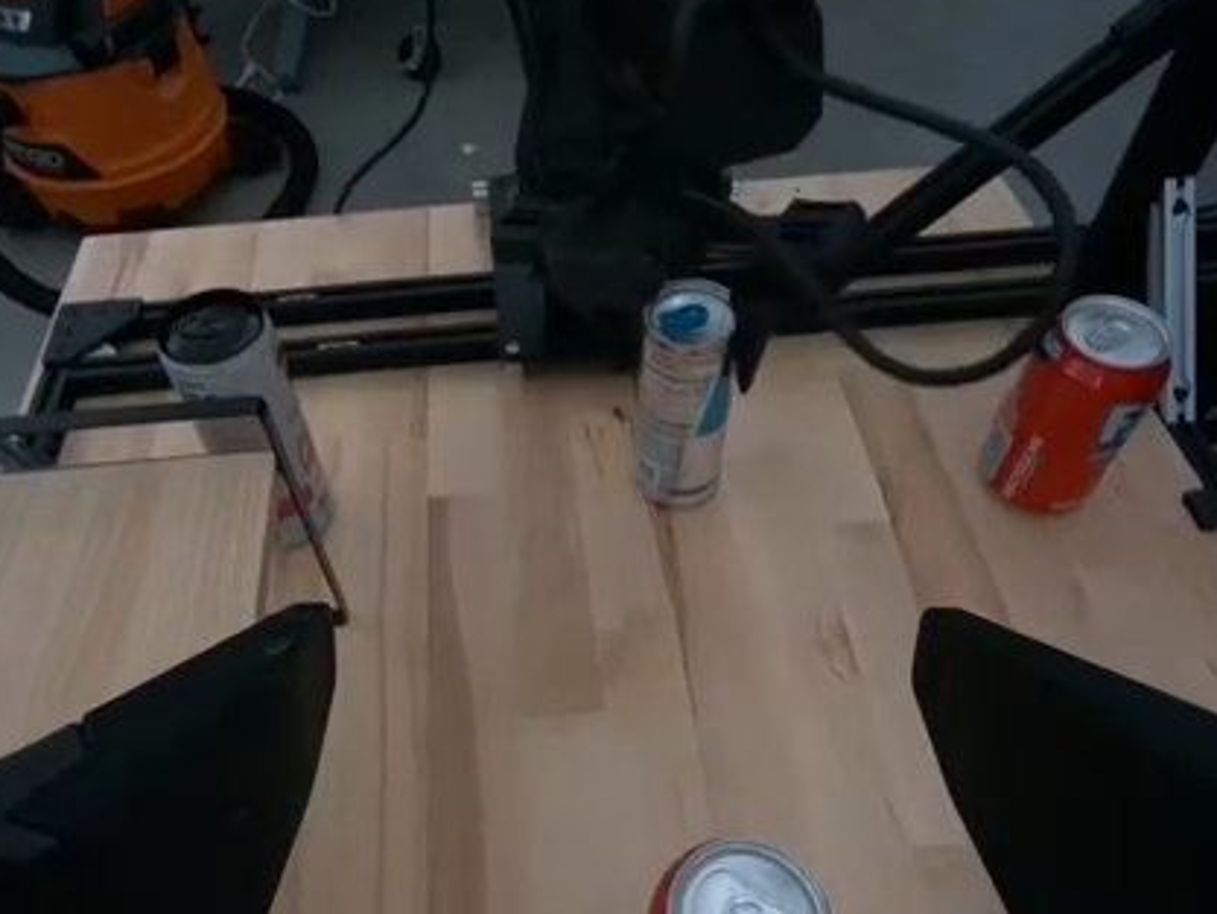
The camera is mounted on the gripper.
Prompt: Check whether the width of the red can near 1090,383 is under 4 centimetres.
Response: Nope

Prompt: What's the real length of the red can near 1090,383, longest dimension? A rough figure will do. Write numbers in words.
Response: Thirteen centimetres

